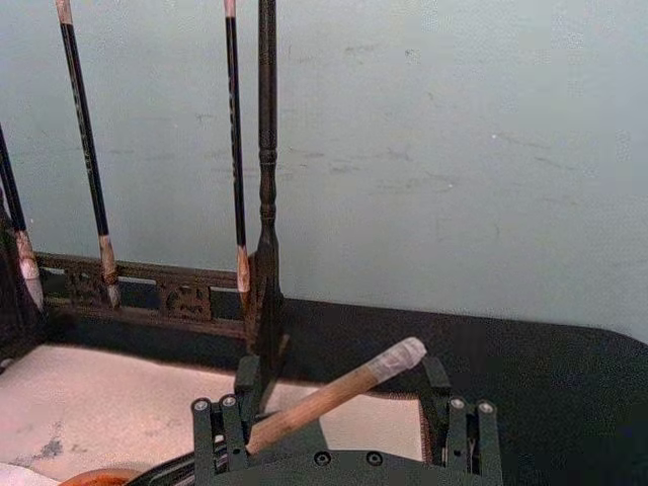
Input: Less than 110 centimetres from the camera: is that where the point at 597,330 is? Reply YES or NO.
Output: YES.
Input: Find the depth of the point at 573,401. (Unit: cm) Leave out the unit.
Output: 34
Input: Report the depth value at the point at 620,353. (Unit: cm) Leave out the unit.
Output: 40
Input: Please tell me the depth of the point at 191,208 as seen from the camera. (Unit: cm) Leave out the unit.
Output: 49
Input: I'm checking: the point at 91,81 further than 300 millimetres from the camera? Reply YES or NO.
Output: YES.
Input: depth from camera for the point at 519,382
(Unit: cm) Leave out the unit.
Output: 36
